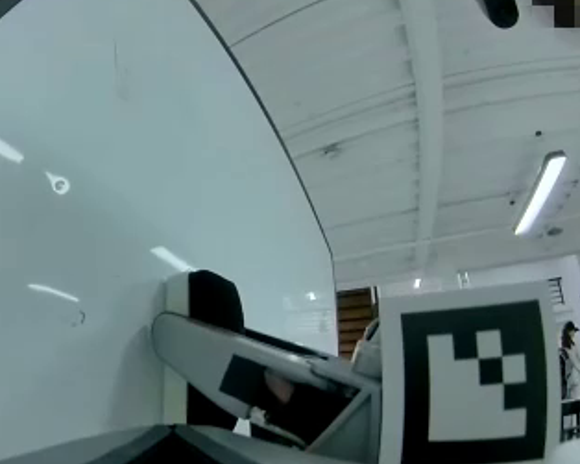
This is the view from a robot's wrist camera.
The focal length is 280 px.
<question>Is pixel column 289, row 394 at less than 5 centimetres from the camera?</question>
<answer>Nope</answer>
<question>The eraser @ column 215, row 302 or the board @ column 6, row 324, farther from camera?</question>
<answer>The eraser</answer>
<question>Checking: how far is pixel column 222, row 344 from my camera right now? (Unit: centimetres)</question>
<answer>12.4 centimetres</answer>
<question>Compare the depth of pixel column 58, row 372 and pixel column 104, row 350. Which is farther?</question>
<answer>Pixel column 104, row 350</answer>
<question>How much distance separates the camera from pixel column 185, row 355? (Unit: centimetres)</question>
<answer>12.7 centimetres</answer>
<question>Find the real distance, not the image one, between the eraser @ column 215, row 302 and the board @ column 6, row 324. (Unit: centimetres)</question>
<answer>12.6 centimetres</answer>
